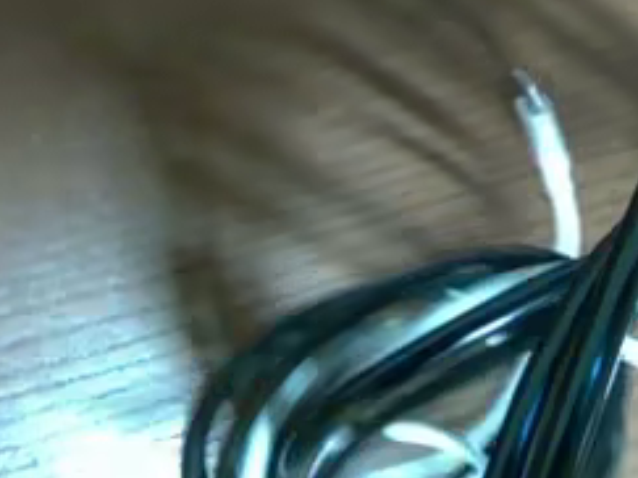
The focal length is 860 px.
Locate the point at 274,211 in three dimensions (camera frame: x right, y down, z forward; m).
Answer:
(-0.009, -0.006, 0.188)

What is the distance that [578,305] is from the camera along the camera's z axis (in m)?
0.093

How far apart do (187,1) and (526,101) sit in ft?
0.248

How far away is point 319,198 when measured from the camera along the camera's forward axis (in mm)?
190

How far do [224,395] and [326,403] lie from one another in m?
0.022

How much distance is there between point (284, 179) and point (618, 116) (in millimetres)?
83

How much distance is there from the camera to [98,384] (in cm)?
18.4

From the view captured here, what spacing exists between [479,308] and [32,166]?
0.095 metres

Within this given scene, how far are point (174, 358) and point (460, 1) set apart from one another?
0.326 ft

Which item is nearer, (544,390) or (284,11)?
(544,390)

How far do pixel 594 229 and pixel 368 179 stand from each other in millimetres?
60

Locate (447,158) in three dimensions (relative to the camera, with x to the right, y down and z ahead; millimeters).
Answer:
(30, -18, 196)

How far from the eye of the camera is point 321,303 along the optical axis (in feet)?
0.633

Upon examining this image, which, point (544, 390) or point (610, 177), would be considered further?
point (610, 177)

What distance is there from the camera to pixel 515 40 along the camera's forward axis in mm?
196

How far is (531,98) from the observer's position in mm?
197

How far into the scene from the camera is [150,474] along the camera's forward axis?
0.619 feet

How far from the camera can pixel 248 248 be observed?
188mm

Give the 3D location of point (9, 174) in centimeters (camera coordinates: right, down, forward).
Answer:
(-5.7, -1.1, 17.7)

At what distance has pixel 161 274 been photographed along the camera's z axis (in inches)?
7.28

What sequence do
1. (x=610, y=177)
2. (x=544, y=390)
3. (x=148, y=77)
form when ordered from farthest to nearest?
(x=610, y=177), (x=148, y=77), (x=544, y=390)

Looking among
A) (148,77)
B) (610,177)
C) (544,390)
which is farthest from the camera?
(610,177)

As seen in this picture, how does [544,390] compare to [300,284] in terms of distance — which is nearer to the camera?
[544,390]
